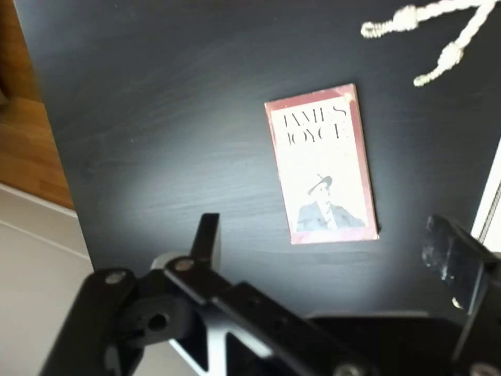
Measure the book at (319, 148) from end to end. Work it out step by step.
Actual span ≈ 18.5 cm
Edges: (309, 93), (338, 241)
Span in pixels = √((338 - 309)² + (241 - 93)²) = 151 px
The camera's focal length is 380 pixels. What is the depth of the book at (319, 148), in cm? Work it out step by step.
Depth = focal length × actual span / span in pixels = 380 × 18.5 / 151 = 46.6 cm
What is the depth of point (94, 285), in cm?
10.4
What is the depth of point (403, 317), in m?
0.097
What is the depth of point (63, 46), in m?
0.571
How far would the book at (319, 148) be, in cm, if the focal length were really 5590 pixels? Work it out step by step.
Depth = focal length × actual span / span in pixels = 5590 × 18.5 / 151 = 684.9 cm
